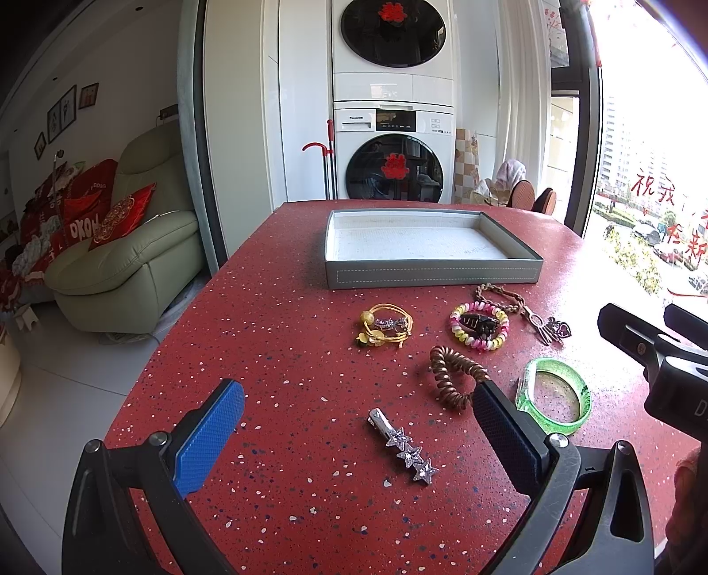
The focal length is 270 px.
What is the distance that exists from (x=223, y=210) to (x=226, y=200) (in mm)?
52

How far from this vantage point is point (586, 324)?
24.6cm

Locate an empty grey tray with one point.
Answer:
(434, 276)

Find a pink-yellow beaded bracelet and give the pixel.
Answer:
[479,326]

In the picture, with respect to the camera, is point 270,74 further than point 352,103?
No

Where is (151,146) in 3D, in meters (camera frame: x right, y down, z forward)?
(-1.153, -0.879, 1.016)

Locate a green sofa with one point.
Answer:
[128,265]

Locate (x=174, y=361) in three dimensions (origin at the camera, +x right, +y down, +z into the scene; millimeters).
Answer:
(-181, 58, 222)

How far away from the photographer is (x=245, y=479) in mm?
138

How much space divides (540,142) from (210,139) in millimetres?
1439

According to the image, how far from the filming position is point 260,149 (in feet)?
2.980

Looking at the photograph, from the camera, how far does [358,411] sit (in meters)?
0.185

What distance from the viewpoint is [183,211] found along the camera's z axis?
1027mm

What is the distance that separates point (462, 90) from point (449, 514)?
5.543 ft

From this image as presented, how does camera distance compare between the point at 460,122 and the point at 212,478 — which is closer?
the point at 212,478

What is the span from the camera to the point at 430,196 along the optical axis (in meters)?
1.302

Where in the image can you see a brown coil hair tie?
(455, 376)

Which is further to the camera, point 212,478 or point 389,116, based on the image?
point 389,116

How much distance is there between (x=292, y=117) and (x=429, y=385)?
4.459 feet

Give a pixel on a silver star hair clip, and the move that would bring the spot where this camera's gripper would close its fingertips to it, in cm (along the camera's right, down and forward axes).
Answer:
(404, 445), offset (3.0, 5.4, 2.2)

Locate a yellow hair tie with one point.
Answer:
(383, 330)

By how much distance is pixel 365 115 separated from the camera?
1.067 metres

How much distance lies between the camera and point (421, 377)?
20.9 cm
